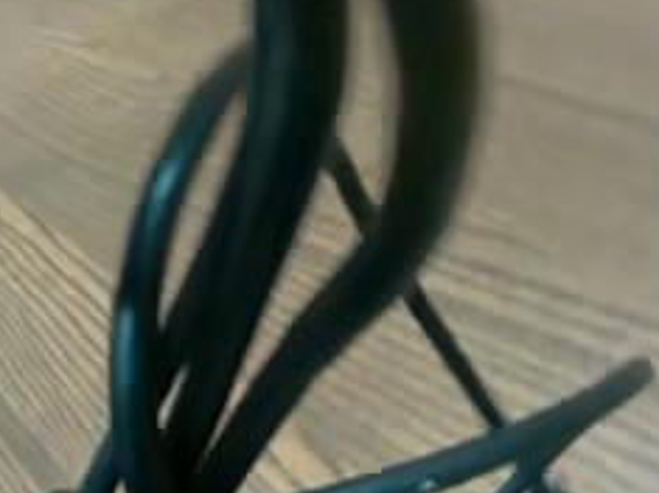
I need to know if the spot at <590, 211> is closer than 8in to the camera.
no
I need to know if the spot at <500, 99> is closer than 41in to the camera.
yes
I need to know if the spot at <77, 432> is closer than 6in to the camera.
no
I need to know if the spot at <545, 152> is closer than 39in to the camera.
yes
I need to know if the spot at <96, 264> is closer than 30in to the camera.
yes
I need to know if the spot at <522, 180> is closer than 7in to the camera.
no
